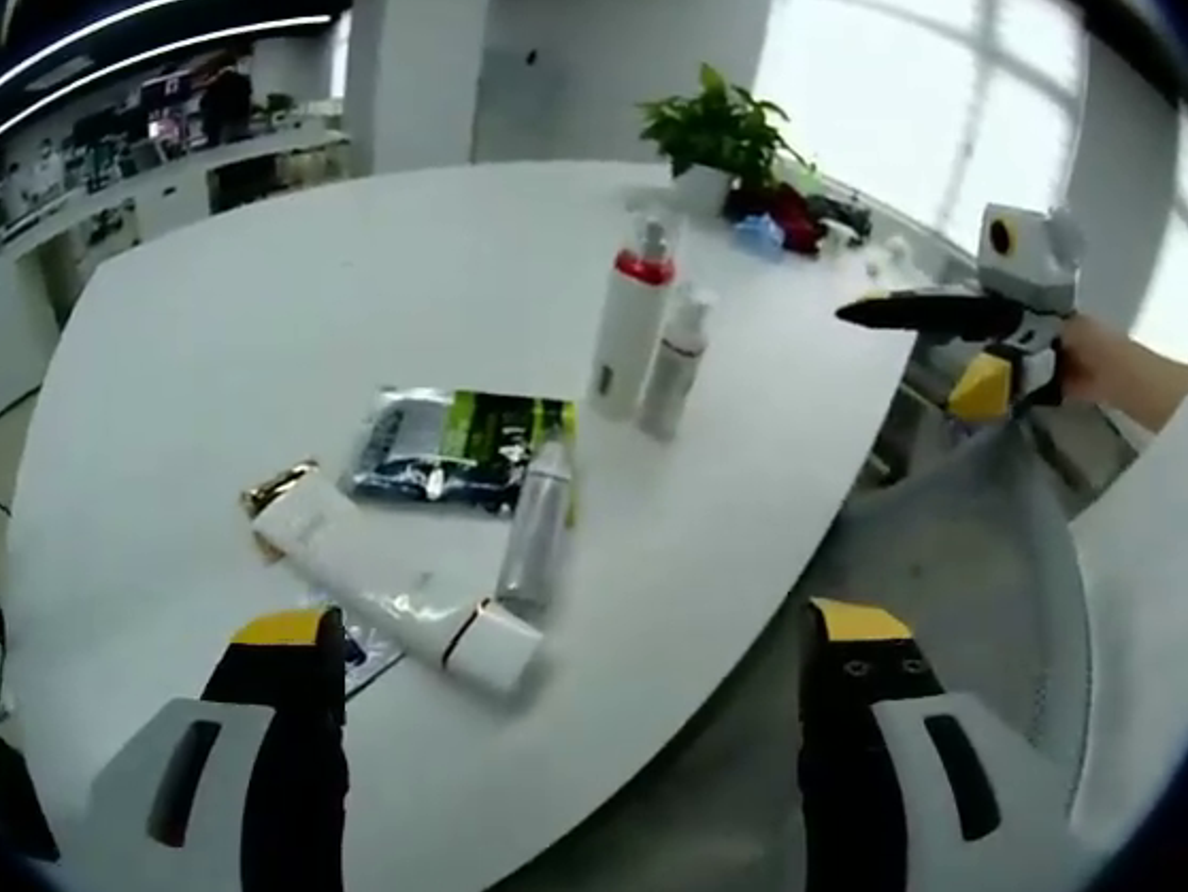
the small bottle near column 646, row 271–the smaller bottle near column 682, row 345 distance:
5.6 cm
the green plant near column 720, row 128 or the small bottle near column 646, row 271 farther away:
the green plant
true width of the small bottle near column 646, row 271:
4.3 cm
